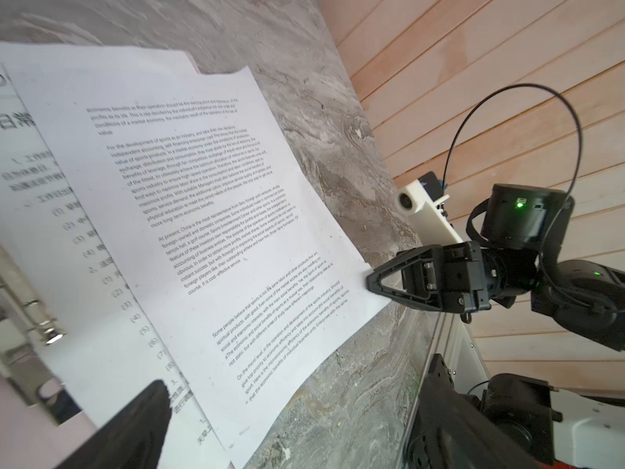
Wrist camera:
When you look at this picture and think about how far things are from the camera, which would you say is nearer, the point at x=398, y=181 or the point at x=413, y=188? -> That would be the point at x=413, y=188.
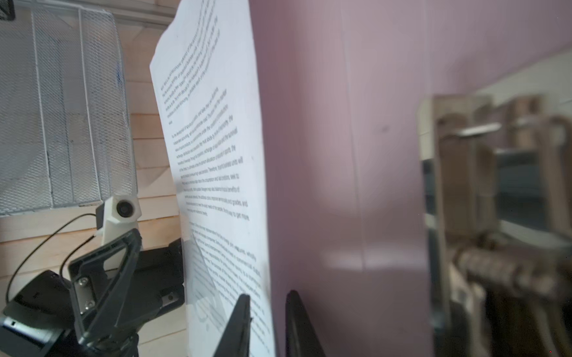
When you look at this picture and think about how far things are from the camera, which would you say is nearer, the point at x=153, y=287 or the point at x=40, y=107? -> That would be the point at x=153, y=287.
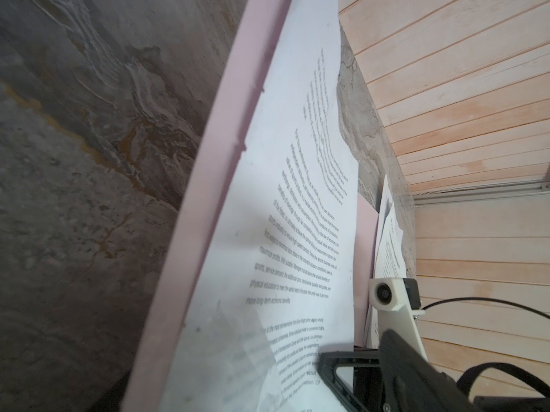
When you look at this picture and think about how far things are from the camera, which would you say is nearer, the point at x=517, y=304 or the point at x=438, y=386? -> That would be the point at x=438, y=386.
